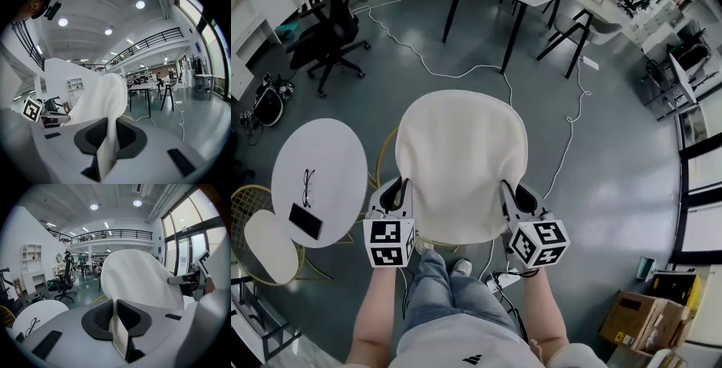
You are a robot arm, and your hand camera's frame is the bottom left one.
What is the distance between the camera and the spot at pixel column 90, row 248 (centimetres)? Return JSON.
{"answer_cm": 393.7}
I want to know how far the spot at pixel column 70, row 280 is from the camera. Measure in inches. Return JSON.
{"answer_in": 43.4}
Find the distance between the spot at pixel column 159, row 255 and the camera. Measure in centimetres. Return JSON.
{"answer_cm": 289.9}
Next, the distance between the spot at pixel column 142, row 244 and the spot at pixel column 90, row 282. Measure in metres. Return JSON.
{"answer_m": 4.217}
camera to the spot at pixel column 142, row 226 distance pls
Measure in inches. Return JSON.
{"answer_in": 132.0}
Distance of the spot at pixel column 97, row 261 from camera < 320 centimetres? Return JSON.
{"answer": false}
